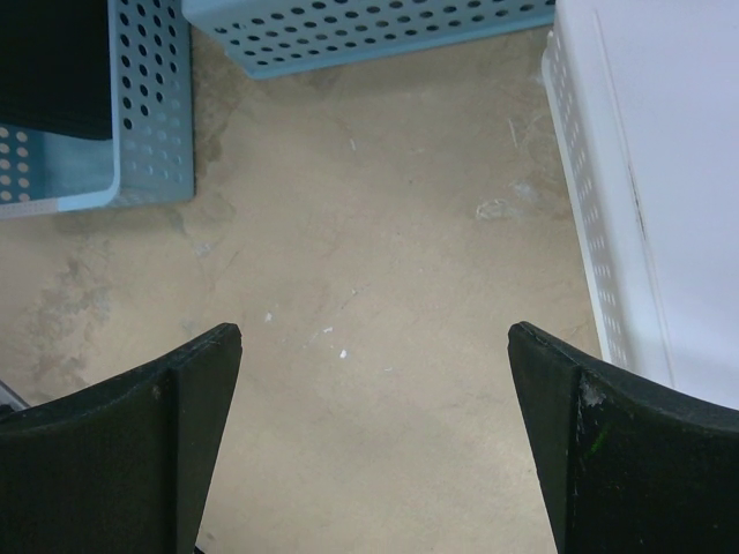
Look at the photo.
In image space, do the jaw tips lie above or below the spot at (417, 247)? The jaw tips appear below the spot at (417, 247) in the 2D image.
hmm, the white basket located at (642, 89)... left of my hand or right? Right, judging by the image.
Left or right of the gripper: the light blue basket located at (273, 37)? Left!
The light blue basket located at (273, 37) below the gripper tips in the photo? No.
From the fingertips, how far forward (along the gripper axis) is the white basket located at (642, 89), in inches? 4.2 in in the pointing direction.
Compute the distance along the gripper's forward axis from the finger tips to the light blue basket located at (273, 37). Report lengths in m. About 0.244 m, forward only.
